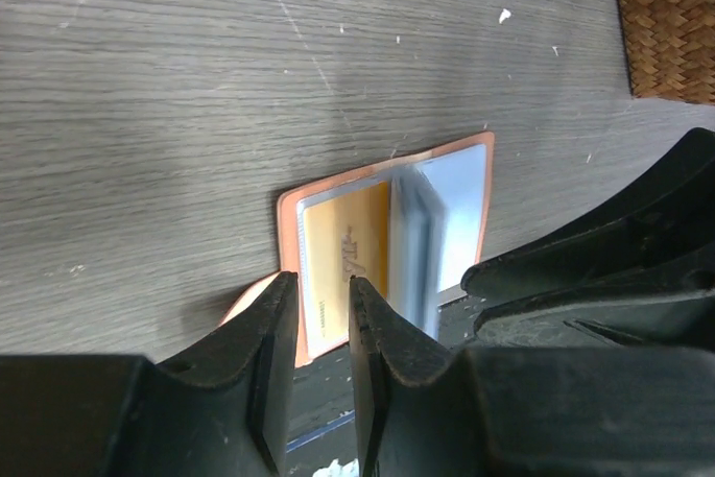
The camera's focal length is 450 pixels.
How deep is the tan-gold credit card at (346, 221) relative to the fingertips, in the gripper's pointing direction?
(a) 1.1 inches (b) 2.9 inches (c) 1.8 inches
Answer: b
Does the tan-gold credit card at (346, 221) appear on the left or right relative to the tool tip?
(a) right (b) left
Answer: a
